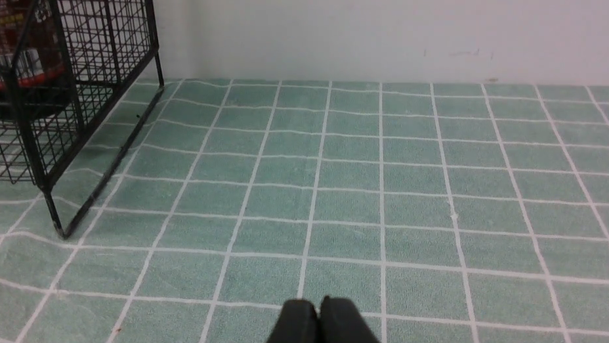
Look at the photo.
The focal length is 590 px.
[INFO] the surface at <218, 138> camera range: 19.5 in
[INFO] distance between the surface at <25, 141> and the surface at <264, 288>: 6.4 in
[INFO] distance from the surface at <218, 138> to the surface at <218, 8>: 5.5 in
